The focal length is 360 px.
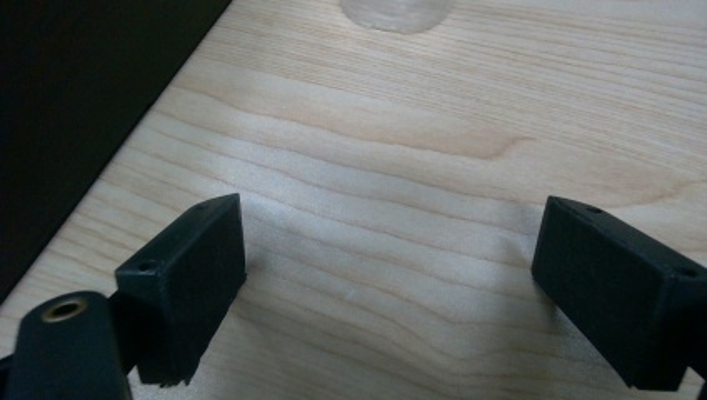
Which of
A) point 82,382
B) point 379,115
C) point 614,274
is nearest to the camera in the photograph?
point 82,382

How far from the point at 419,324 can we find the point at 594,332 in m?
0.04

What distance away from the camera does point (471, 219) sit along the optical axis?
0.11m

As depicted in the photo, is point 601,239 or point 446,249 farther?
point 446,249

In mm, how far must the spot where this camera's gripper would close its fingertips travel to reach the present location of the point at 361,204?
9

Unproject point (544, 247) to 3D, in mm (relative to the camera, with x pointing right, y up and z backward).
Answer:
(45, -11, -85)

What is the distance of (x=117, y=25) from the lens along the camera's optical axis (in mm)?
106

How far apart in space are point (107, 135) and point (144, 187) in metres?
0.02

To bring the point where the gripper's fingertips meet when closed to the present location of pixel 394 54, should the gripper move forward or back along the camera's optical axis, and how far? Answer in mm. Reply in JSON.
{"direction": "forward", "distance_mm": 27}

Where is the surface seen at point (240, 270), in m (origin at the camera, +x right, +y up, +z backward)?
(-0.029, -0.019, -0.094)

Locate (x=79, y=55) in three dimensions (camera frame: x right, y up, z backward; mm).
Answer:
(-74, 39, -97)

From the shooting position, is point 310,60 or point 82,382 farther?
point 310,60

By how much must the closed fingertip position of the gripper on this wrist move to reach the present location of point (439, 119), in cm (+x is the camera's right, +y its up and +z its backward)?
(2.1, 3.4, -1.2)

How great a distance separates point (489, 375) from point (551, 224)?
40mm

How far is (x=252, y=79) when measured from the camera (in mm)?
134

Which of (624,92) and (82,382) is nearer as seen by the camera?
(82,382)

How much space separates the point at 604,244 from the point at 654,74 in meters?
0.11

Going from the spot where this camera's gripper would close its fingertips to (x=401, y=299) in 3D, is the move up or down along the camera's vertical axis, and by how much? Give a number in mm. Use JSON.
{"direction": "down", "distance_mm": 20}

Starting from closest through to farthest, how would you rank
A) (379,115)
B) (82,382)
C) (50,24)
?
(82,382) < (50,24) < (379,115)

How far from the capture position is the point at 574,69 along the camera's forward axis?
0.442 feet

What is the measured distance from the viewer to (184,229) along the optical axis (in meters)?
0.07

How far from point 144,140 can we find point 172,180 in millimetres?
21

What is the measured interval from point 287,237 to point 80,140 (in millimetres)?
67

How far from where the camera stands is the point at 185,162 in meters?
0.12

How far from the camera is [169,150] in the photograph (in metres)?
0.12

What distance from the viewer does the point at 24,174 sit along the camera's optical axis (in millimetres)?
92

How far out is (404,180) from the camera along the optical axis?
0.11 m
